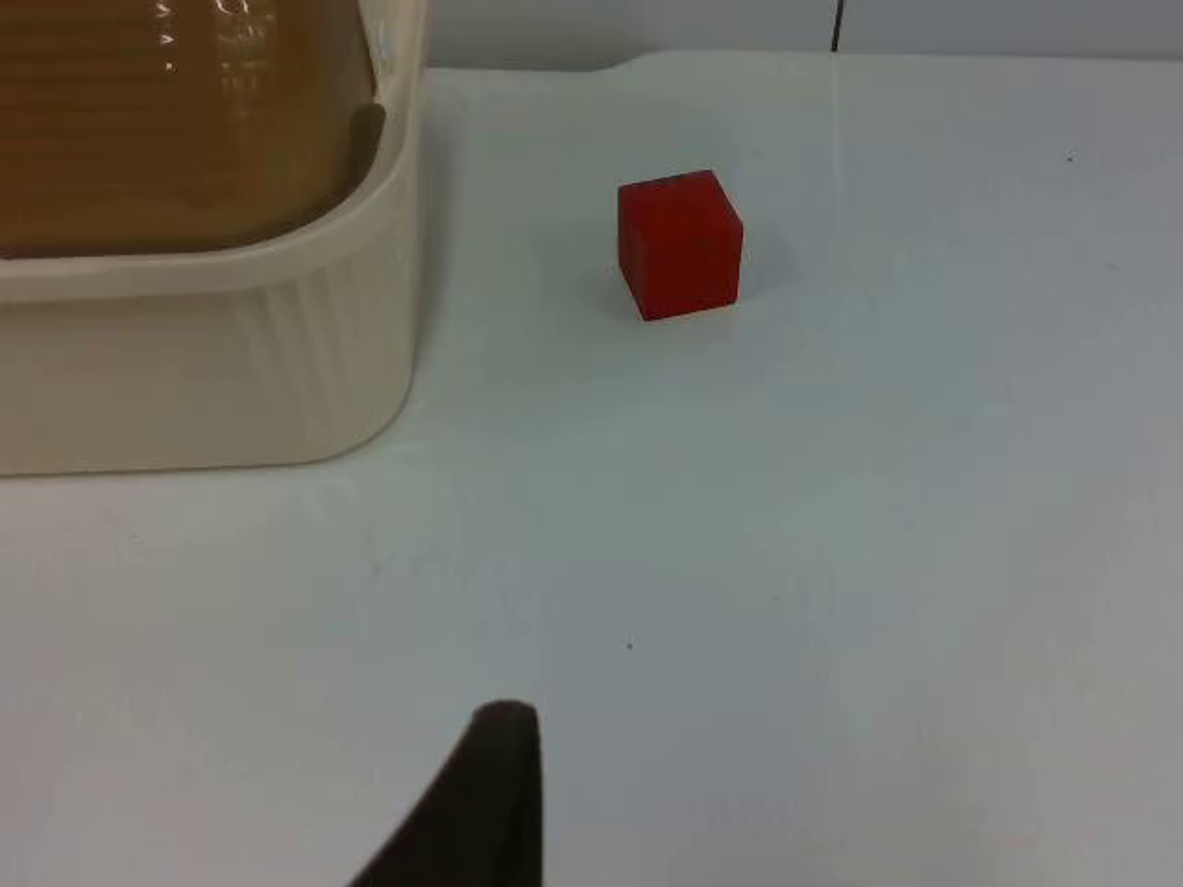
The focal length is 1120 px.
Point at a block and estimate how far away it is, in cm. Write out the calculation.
Pixel: (679, 243)
Endpoints: (668, 177), (694, 314)
Span in pixels = √((694 - 668)² + (314 - 177)²) = 139 px
Actual span ≈ 6.7 cm
Depth = focal length × actual span / span in pixels = 1120 × 6.7 / 139 = 54.0 cm
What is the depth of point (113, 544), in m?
0.473
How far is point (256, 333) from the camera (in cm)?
42.8
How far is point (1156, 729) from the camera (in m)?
0.409
